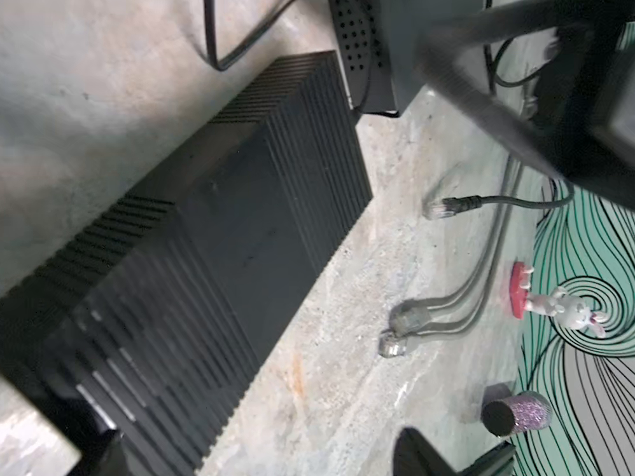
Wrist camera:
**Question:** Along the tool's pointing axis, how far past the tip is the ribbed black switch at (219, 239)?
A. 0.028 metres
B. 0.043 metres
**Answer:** B

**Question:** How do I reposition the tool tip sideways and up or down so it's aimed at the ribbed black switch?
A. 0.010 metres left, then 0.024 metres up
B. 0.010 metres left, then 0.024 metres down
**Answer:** A

